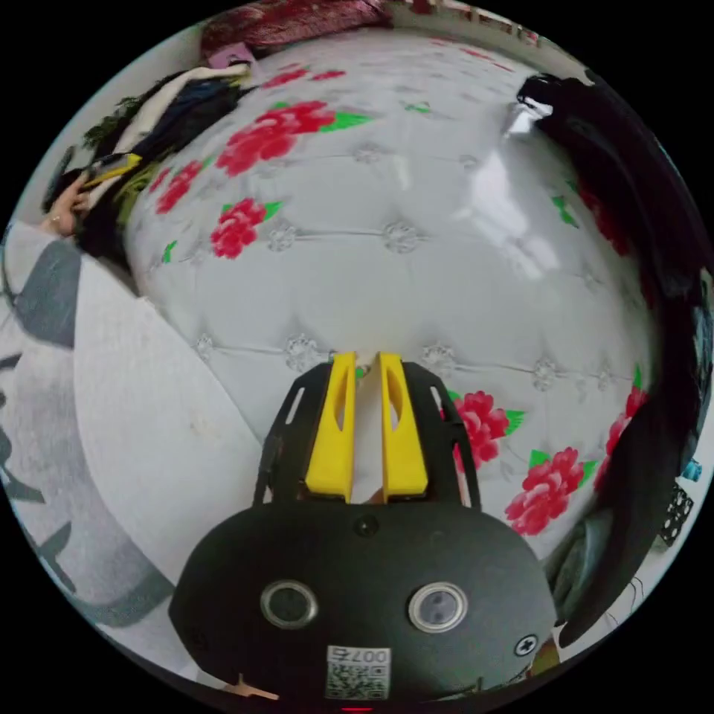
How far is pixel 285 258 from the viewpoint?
6.57 inches

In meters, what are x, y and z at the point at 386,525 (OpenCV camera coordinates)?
(0.007, 0.041, 0.044)

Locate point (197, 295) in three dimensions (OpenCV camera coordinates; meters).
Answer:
(-0.175, -0.076, 0.179)

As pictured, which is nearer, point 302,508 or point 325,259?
point 302,508

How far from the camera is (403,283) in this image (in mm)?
157

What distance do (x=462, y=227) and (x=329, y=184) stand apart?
13.2 cm

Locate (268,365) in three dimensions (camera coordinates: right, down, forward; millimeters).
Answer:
(-79, 0, 173)

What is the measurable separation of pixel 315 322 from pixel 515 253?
0.624 ft

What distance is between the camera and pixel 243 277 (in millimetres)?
172

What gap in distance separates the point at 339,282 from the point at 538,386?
199mm

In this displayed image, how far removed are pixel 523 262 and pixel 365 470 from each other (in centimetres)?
23.7

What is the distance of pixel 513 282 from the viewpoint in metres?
0.145

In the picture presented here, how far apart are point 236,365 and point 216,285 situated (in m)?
0.088

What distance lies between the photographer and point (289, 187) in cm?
16.3

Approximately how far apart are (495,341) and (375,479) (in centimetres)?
15.7

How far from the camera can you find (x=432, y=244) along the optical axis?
0.151 metres

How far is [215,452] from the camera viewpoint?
187mm

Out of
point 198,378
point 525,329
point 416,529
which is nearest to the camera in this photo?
point 416,529

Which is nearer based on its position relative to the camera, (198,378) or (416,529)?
(416,529)

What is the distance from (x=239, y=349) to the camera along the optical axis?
0.175 meters

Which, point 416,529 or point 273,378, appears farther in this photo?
point 273,378

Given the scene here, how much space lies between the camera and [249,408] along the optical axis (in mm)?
177

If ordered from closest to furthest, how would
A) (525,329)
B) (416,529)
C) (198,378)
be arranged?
(416,529), (525,329), (198,378)
